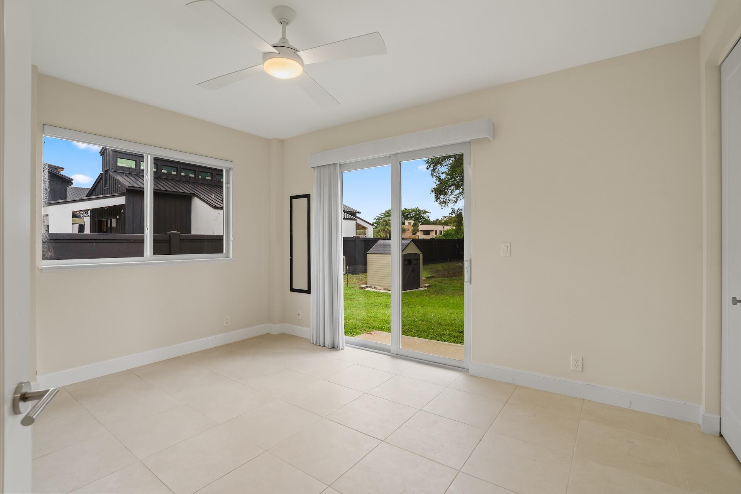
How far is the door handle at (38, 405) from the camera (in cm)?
67.1
